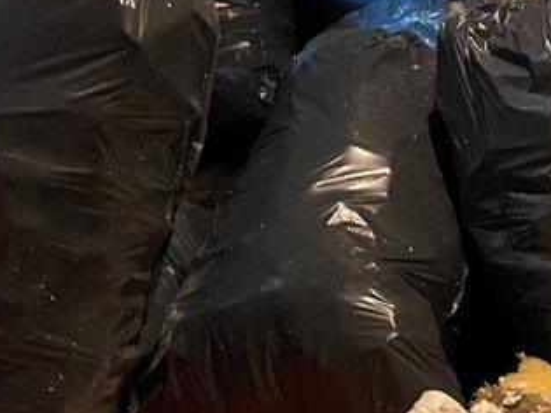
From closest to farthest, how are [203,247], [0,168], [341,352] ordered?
[0,168], [341,352], [203,247]

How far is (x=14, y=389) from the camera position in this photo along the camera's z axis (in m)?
1.24

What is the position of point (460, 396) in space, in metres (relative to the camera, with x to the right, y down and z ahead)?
(0.23, 0.24, 1.56)

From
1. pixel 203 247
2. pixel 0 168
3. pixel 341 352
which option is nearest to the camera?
pixel 0 168

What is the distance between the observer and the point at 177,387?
1591 millimetres

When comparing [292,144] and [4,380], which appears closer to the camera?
[4,380]

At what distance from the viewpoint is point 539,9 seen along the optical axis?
5.23 ft

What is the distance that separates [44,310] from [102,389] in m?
0.12

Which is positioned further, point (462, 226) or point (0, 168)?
point (462, 226)

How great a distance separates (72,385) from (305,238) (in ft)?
1.33

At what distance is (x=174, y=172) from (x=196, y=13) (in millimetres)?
167

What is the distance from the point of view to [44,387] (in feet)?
4.12

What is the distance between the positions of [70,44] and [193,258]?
1.93 ft

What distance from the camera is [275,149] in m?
1.75

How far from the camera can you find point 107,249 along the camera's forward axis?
1.29 m

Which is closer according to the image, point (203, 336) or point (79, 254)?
point (79, 254)

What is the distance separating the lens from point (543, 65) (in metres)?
1.53

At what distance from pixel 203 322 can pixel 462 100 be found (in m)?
0.44

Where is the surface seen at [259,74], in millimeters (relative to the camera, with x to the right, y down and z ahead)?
(-23, -223, 2166)

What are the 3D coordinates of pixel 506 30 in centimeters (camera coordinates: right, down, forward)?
(30, -23, 159)

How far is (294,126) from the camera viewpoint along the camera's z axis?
5.74 feet

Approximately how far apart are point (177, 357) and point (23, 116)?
47 centimetres

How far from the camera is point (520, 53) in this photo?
61.4 inches
